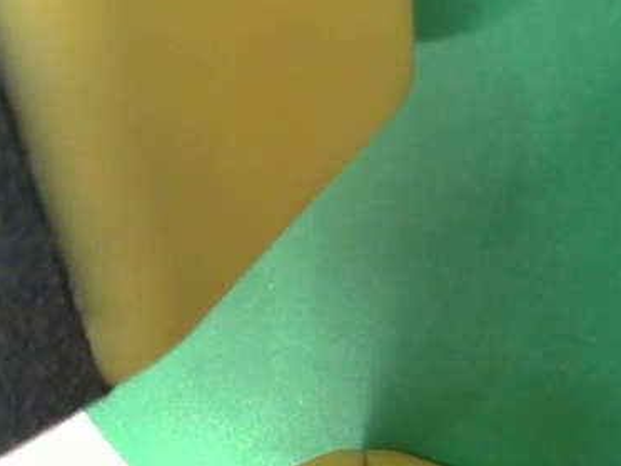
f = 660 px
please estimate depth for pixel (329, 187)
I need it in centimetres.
It's roughly 8.6 centimetres from the lens.
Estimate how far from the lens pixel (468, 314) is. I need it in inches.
3.0 inches or so.
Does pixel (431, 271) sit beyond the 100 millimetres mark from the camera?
no
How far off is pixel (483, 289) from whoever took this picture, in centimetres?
The camera is 7.5 centimetres from pixel (483, 289).
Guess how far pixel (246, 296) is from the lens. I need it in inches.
Its depth is about 4.0 inches.
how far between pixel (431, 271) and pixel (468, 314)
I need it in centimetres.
Best guess: 0.7 centimetres.
